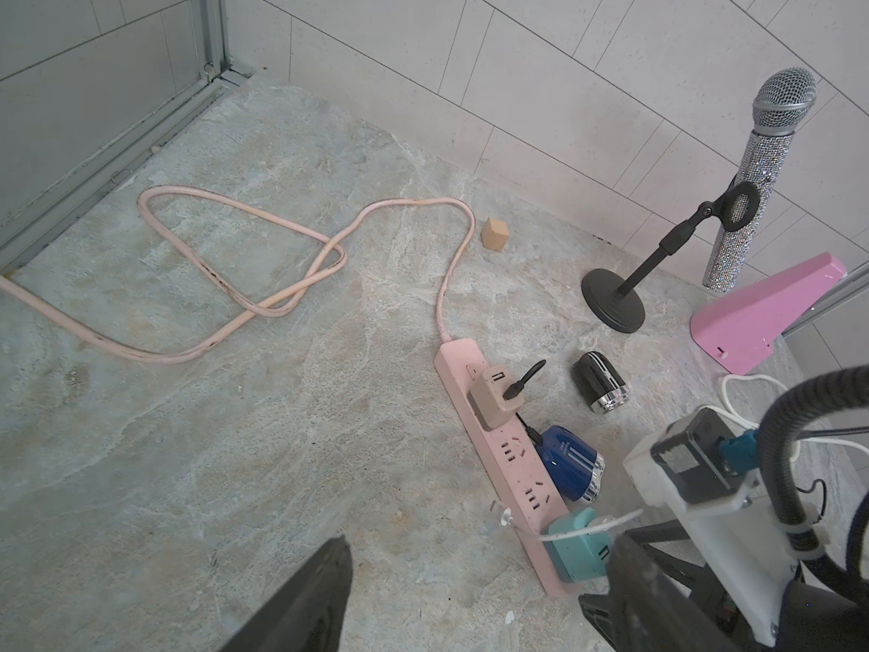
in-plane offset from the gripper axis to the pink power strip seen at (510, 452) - right by 2.7 cm, then down by 13.7 cm
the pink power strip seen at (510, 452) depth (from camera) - 31.9 cm
